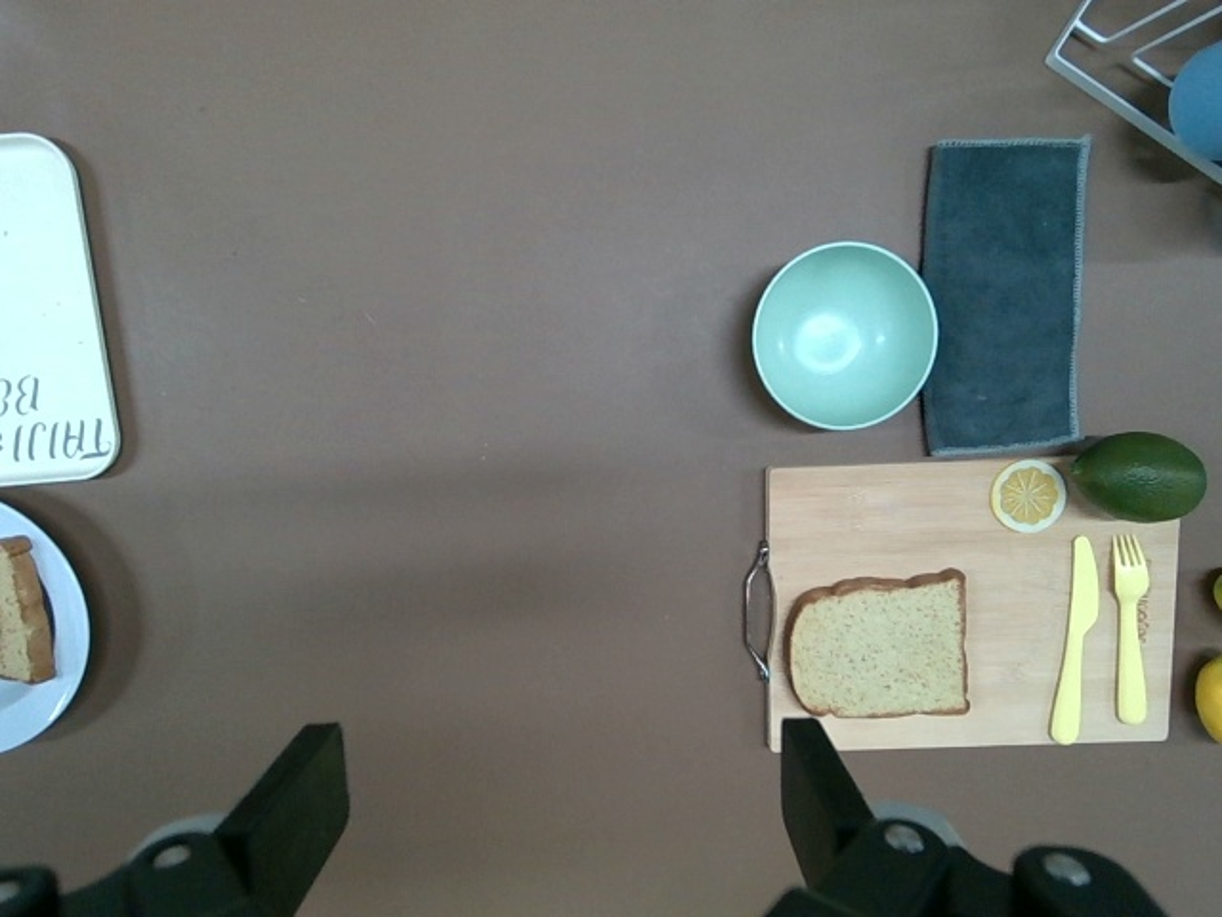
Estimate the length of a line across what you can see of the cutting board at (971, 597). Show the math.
Real size ≈ 23.6 cm
Opposite edges: (971, 461), (973, 746)
Size in pixels = √((973 − 971)² + (746 − 461)²) = 285 px
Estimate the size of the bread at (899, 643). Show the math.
Real size ≈ 14.0 cm
Opposite edges: (785, 649), (964, 641)
Size in pixels = √((964 − 785)² + (649 − 641)²) = 179 px
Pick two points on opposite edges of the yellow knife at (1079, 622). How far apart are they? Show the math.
Real size ≈ 16.8 cm
Opposite edges: (1064, 744), (1090, 543)
Size in pixels = √((1090 − 1064)² + (744 − 543)²) = 203 px
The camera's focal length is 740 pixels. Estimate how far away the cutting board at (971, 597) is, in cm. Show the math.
Depth = focal length × real size ÷ size in pixels = 740 × 23.6 ÷ 285 = 61.3 cm
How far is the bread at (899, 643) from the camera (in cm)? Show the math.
Depth = focal length × real size ÷ size in pixels = 740 × 14.0 ÷ 179 = 57.9 cm
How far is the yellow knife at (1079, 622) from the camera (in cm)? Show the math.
Depth = focal length × real size ÷ size in pixels = 740 × 16.8 ÷ 203 = 61.2 cm
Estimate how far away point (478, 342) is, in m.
0.580
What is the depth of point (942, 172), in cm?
56.2
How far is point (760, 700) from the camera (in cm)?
61.0
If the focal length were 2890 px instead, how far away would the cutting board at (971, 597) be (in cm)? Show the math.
Depth = focal length × real size ÷ size in pixels = 2890 × 23.6 ÷ 285 = 239.3 cm
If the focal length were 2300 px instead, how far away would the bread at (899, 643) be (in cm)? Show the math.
Depth = focal length × real size ÷ size in pixels = 2300 × 14.0 ÷ 179 = 179.9 cm
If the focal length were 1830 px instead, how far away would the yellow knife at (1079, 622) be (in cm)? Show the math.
Depth = focal length × real size ÷ size in pixels = 1830 × 16.8 ÷ 203 = 151.4 cm
